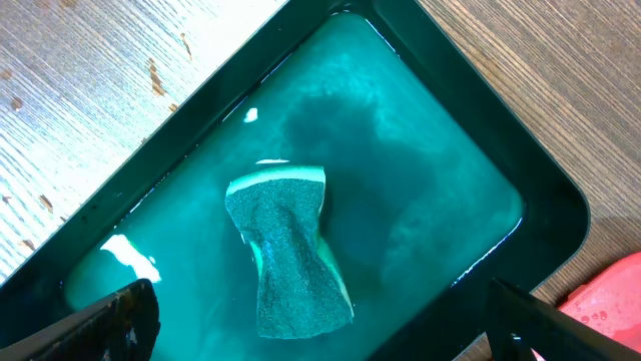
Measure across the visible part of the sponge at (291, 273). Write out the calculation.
Actual span ≈ 9.5 cm
Endpoints: (270, 168), (305, 338)
Span in the image = sqrt((305 - 270)^2 + (338 - 168)^2) = 174 px
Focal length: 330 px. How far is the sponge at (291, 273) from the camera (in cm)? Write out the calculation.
Depth = focal length * actual span / span in the image = 330 * 9.5 / 174 = 18.0 cm
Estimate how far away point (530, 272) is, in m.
0.17
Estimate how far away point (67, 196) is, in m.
0.20
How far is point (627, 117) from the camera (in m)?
0.20
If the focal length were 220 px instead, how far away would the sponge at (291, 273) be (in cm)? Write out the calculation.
Depth = focal length * actual span / span in the image = 220 * 9.5 / 174 = 12.0 cm
